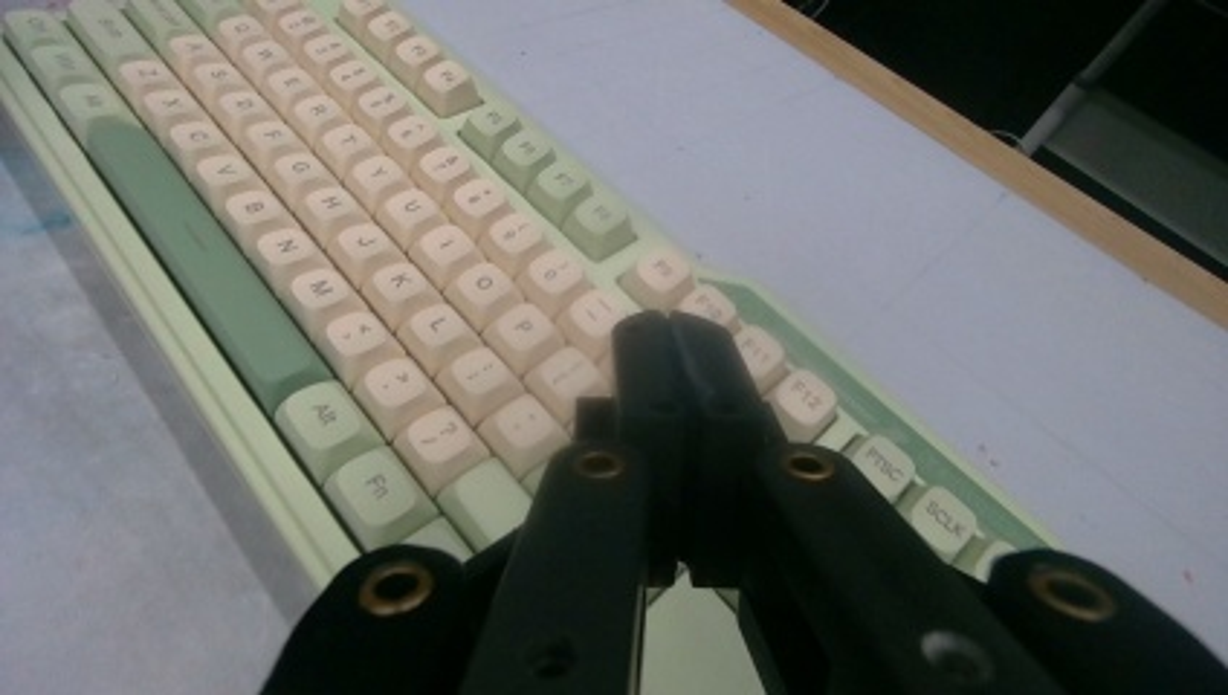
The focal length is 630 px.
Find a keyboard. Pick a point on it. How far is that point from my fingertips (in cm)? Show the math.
Where the fingertips would meet: at (662, 384), depth ≈ 11.2 cm
Keyboard: at (380, 264), depth ≈ 18.4 cm
Forward = object depth - fingertip depth = 18.4 - 11.2 = 7.2 cm
Right of the fingertips ≈ -7.6 cm
Down from the fingertips ≈ -3.1 cm
Straight-line distance = √(forward² + right² + down²) = √(7.2² + (-7.6)² + (-3.1)²) = 10.9 cm
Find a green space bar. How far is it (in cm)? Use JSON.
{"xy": [270, 354], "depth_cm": 15.9}
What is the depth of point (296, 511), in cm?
14.5
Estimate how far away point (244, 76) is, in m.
0.23
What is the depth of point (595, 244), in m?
0.20
